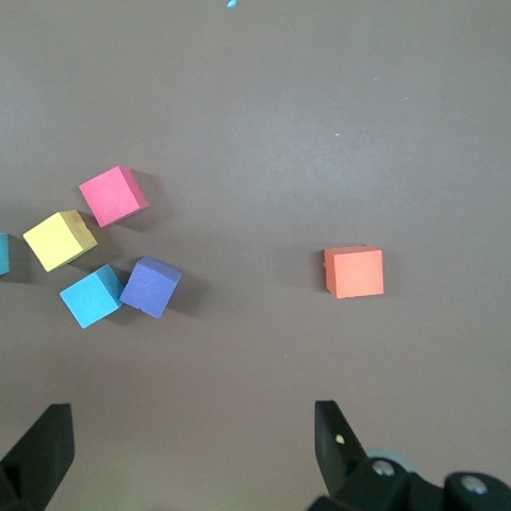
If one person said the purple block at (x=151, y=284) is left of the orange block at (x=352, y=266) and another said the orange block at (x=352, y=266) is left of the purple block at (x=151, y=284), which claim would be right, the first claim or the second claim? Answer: the first claim
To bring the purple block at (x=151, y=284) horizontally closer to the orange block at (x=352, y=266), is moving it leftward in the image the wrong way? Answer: yes
